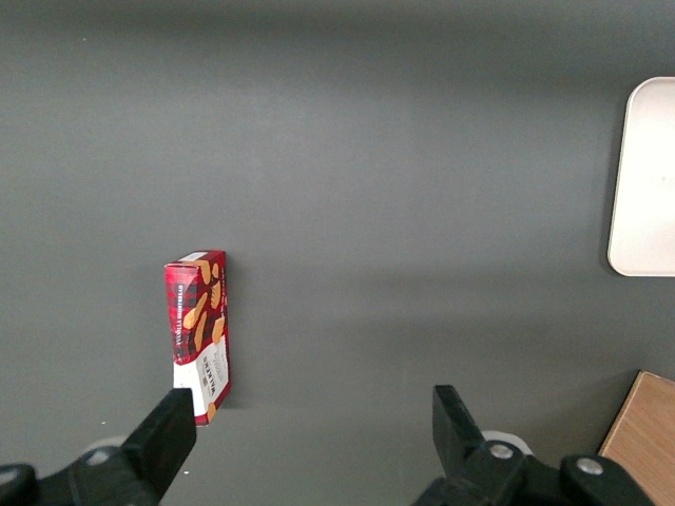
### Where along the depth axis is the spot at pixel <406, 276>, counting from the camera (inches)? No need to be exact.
22 inches

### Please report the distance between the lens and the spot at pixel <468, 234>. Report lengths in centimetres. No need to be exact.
56 centimetres

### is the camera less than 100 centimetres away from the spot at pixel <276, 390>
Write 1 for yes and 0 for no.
1

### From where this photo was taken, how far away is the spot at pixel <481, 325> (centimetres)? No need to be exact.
58 centimetres

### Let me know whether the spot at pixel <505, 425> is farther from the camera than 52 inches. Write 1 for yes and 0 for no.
0

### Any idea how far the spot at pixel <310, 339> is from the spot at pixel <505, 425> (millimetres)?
318 millimetres

